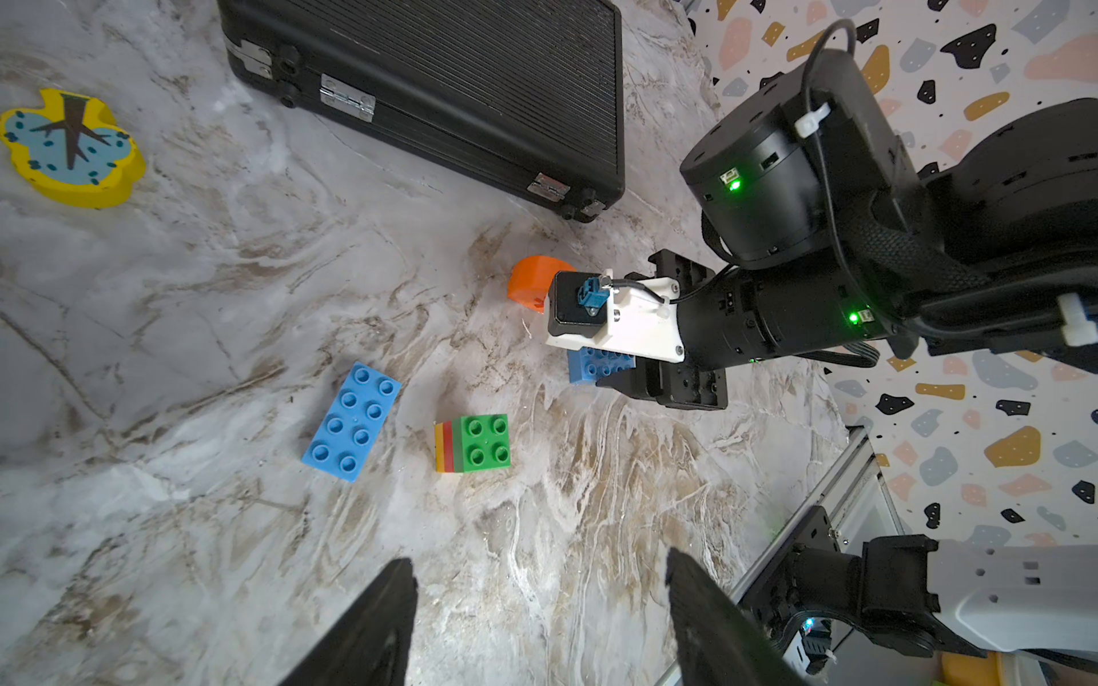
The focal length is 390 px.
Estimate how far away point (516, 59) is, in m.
0.311
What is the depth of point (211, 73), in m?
0.256
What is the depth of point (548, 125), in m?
0.316
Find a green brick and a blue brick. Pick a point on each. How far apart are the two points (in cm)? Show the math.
Green brick: pixel (486, 430), depth ≈ 23.9 cm
Blue brick: pixel (337, 453), depth ≈ 23.0 cm
Gap across the image ≈ 8.8 cm
Depth gap = 23.9 − 23.0 = 0.9 cm
Distance = √(gap across the image² + depth gap²) = √(8.8² + 0.9²) = 8.8 cm
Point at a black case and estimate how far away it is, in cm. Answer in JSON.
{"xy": [486, 84], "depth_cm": 29.1}
